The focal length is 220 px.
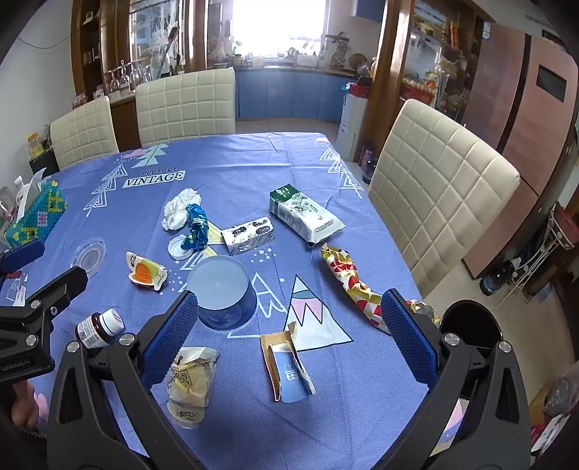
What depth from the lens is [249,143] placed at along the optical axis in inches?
22.28

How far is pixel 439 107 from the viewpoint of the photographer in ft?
4.346

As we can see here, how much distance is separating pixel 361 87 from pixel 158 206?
76.46 inches

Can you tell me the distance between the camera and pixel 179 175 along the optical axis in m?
0.449

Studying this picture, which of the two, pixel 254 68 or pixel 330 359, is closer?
pixel 330 359

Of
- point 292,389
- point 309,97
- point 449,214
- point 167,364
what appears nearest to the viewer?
point 167,364

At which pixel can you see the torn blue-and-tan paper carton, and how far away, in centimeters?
(290,365), 21.1 centimeters

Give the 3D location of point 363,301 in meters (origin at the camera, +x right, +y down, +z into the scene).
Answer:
(0.086, 0.080, 0.238)

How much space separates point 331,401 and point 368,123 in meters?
2.111

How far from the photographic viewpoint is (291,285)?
0.288m

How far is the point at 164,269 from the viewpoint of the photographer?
0.254m

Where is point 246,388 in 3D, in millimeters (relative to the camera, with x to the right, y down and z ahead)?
(-45, 166, 192)

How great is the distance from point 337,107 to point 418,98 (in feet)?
5.737

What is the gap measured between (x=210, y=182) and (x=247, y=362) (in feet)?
1.160

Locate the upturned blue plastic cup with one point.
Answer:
(224, 289)

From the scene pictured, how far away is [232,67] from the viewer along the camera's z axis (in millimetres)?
2420

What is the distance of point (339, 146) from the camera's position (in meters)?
2.194

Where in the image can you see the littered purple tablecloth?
[253, 163]

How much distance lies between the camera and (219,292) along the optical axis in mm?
220

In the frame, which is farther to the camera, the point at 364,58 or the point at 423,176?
the point at 364,58
